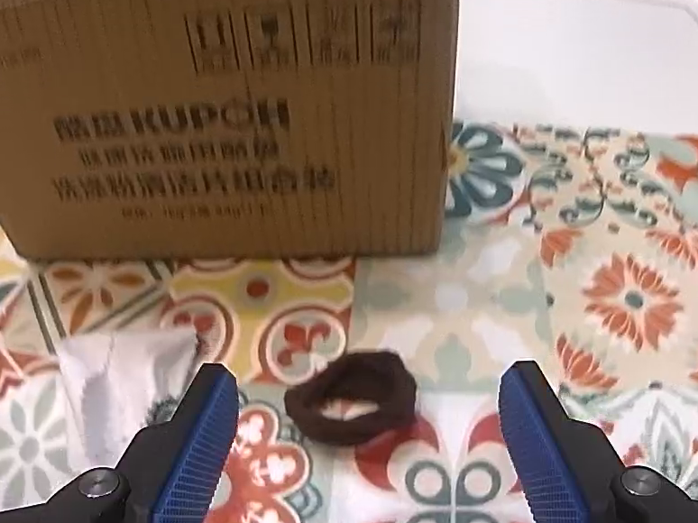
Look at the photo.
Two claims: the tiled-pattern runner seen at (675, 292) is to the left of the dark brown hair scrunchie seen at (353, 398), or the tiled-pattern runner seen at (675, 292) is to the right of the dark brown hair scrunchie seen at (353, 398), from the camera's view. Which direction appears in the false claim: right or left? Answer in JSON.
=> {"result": "left"}
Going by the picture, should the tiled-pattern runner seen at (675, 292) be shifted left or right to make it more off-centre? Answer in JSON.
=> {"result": "right"}
